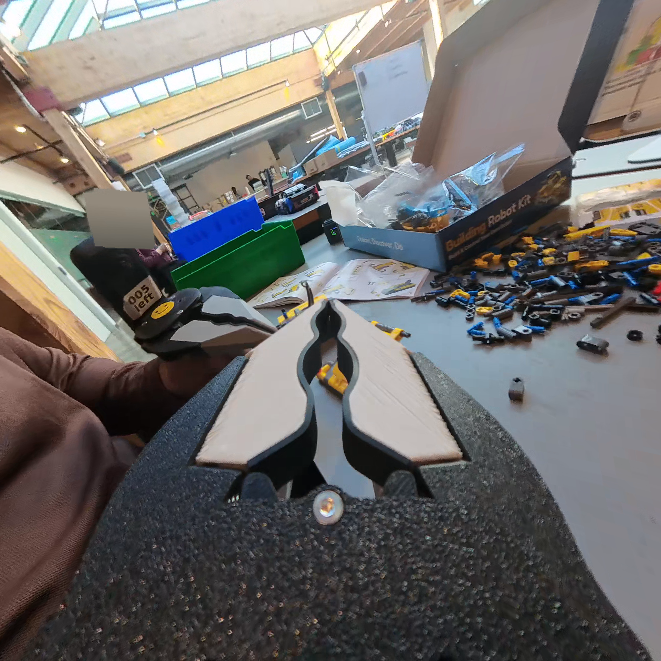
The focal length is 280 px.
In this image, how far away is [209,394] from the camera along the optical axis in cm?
8.0

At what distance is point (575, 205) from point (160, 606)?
54.3 cm

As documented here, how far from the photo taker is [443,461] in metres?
0.064

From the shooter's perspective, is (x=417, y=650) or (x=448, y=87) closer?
(x=417, y=650)

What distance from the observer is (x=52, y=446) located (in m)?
0.233

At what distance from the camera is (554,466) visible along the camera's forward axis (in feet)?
0.490

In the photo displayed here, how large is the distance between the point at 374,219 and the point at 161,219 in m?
5.315

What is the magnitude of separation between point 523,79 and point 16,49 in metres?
5.764

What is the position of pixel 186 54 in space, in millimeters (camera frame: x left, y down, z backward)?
(2082, -3983, -3998)

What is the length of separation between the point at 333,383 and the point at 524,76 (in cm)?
57.2

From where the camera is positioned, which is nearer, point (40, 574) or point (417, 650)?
point (417, 650)

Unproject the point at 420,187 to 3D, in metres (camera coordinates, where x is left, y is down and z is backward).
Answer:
(-0.134, -0.213, -0.412)

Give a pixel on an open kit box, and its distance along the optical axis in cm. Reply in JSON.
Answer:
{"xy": [501, 229], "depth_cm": 36.6}

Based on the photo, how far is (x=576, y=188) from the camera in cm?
42.7

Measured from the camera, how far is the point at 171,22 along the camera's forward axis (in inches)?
151.14

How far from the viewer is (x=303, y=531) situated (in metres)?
0.048

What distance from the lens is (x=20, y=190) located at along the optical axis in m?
4.119

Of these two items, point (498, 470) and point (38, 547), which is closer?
point (498, 470)
